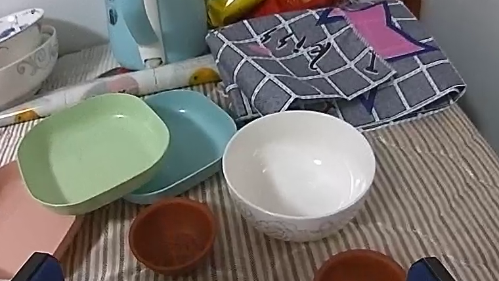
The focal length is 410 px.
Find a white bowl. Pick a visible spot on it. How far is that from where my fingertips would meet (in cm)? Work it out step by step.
Where the fingertips would meet: pixel (238, 254), depth ≈ 12.9 cm
White bowl: pixel (297, 172), depth ≈ 35.9 cm
Forward = object depth − fingertip depth = 35.9 − 12.9 = 23.0 cm
Right of the fingertips ≈ 5.5 cm
Down from the fingertips ≈ -1.0 cm
Total distance = √(forward² + right² + down²) = √(23.0² + 5.5² + (-1.0)²) = 23.7 cm
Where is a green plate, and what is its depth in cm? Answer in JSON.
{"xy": [93, 152], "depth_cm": 39.1}
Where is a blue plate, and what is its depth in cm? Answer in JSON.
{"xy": [199, 128], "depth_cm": 43.7}
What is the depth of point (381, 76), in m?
0.436
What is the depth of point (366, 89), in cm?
42.4
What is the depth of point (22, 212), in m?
0.371
